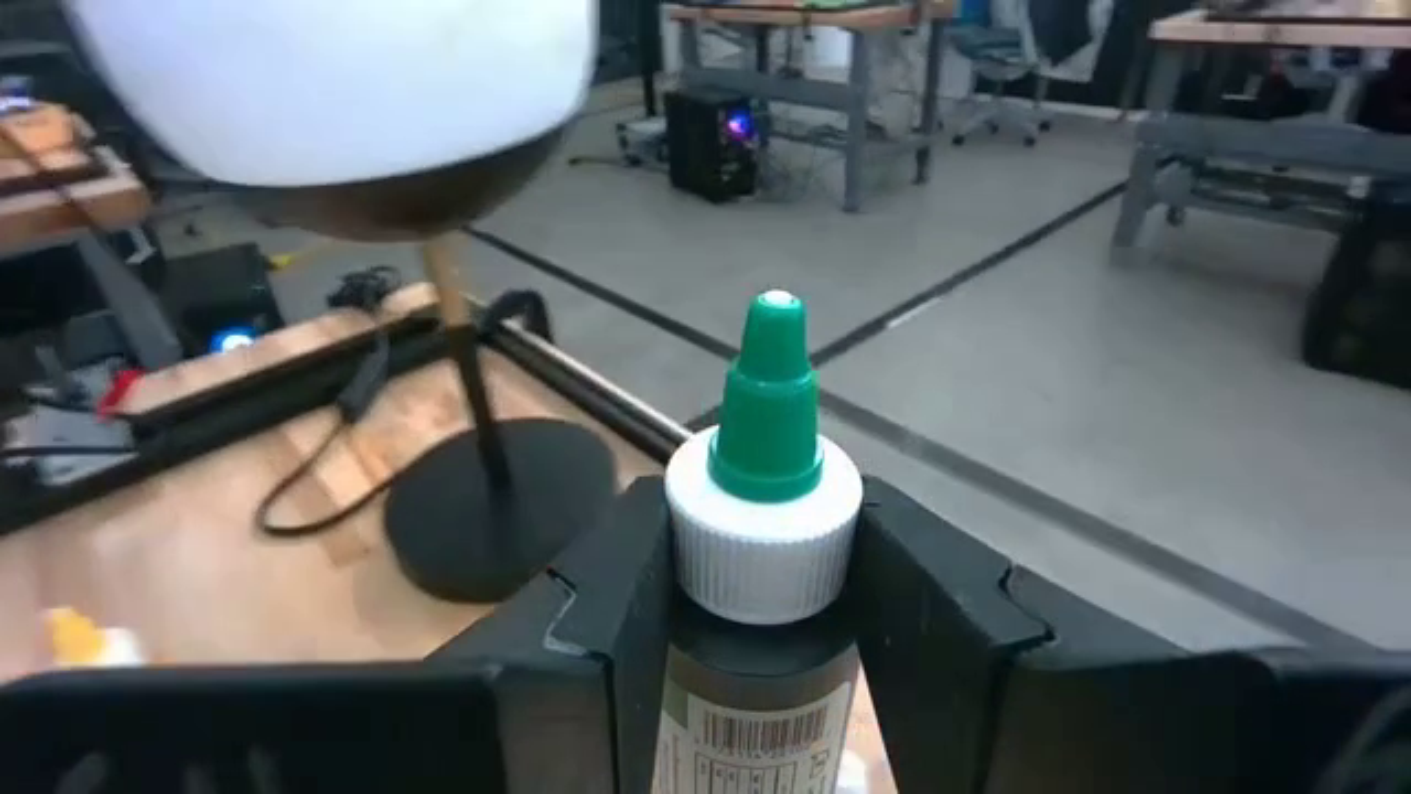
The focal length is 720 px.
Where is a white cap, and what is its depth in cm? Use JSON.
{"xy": [761, 550], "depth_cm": 8.9}
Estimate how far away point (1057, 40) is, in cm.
406.6
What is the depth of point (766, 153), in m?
3.695
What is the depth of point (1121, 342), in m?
2.227
